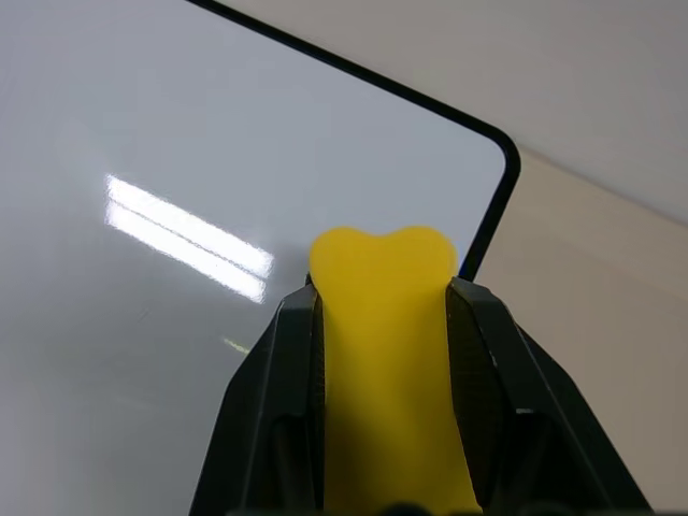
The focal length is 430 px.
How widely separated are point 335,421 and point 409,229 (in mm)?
47

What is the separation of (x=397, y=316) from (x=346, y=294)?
0.041 ft

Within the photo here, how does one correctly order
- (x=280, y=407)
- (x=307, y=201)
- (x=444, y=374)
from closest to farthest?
1. (x=280, y=407)
2. (x=444, y=374)
3. (x=307, y=201)

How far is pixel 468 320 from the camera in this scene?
0.263ft

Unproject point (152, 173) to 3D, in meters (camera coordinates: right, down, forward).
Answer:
(-0.058, -0.026, 0.131)

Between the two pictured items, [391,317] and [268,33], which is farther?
[268,33]

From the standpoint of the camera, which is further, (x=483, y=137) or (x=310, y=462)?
(x=483, y=137)

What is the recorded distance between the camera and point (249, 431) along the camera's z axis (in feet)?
0.198

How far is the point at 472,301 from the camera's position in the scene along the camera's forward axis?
3.26 inches

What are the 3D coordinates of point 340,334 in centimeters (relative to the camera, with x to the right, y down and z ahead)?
(0.0, 1.7, 9.3)

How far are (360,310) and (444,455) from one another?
34mm

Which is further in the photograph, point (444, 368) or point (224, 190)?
point (224, 190)

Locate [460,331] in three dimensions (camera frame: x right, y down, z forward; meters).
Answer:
(0.024, 0.015, 0.084)

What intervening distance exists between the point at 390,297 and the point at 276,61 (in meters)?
0.090

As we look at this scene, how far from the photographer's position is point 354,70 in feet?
0.459

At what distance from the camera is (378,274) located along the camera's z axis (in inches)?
3.90

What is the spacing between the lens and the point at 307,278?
4.34 inches

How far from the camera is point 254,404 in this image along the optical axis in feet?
0.210

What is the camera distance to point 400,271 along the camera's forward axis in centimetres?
9.9

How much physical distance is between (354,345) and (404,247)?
0.026 m

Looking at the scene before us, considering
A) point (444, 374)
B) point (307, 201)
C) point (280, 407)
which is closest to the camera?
point (280, 407)

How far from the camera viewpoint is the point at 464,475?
0.277 ft
